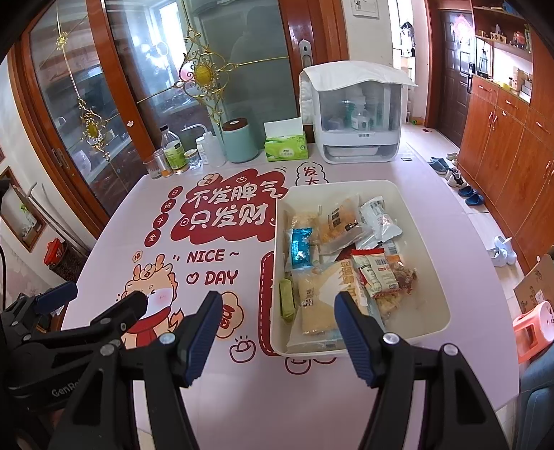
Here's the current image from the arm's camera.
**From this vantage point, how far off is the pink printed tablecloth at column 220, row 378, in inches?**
10.9in, roughly.

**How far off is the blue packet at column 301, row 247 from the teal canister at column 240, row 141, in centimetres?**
About 45.0cm, straight-line.

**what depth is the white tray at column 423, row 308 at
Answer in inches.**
Maybe 10.9in.

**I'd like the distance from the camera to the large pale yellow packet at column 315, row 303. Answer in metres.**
0.279m or so.

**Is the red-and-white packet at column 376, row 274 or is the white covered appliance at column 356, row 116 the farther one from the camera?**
The white covered appliance is farther.

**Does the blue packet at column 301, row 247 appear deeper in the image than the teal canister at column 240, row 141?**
no

